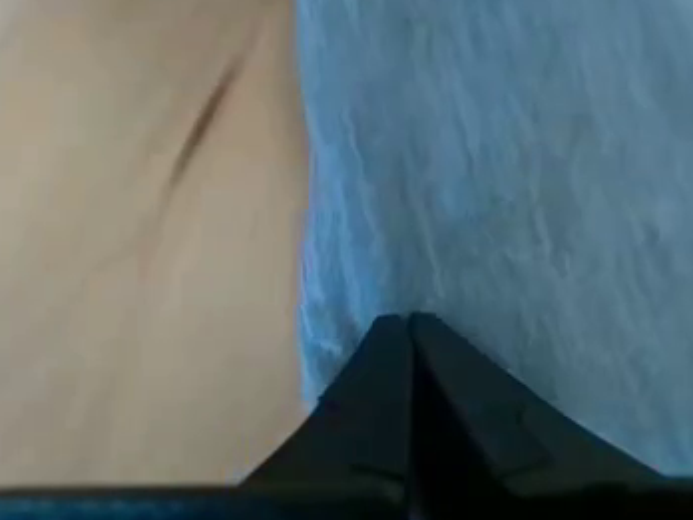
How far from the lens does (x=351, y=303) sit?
10.8 centimetres

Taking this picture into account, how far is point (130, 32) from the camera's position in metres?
0.123

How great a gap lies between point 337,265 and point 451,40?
0.151ft

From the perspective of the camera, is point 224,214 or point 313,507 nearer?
point 313,507

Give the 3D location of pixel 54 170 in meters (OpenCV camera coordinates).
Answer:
(-0.053, -0.016, 0.115)

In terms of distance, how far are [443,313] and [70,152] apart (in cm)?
7.3

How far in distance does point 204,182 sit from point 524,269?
0.191ft

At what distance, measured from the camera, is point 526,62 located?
0.379 ft

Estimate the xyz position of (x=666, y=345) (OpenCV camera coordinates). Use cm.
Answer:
(5.5, 1.5, 11.1)

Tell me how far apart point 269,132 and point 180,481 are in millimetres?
62

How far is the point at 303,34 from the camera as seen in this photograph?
0.119m

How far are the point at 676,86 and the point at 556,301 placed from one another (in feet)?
0.150

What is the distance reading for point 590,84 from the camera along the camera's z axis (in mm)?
115

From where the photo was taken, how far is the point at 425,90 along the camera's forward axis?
11.4 centimetres

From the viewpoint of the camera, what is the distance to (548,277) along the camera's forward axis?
110 mm

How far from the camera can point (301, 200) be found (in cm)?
11.5

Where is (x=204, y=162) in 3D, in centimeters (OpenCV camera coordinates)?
(-2.6, -1.8, 11.7)

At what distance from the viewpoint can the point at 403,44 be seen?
116mm

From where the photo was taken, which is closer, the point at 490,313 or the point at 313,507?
the point at 313,507

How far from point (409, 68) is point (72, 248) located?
0.221 ft

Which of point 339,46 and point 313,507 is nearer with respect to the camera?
point 313,507
